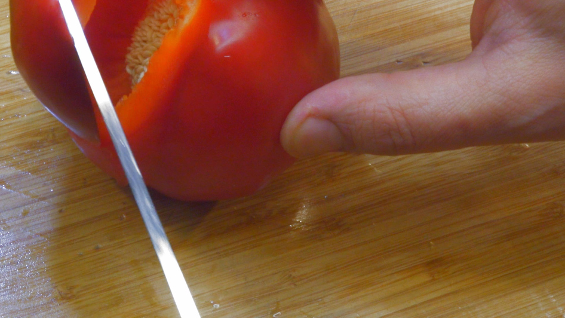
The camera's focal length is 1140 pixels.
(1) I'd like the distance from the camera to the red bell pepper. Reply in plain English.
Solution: 0.288m or so.
